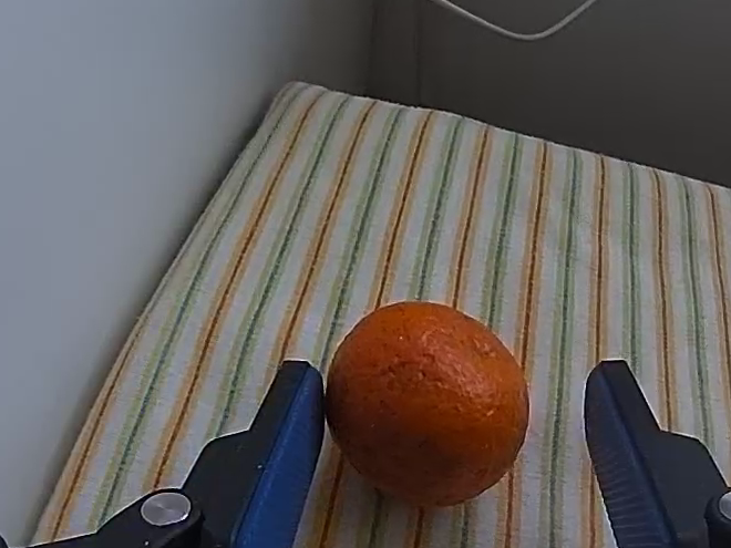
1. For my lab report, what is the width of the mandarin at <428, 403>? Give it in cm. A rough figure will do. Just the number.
4
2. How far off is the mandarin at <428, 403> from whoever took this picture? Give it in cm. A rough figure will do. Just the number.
11
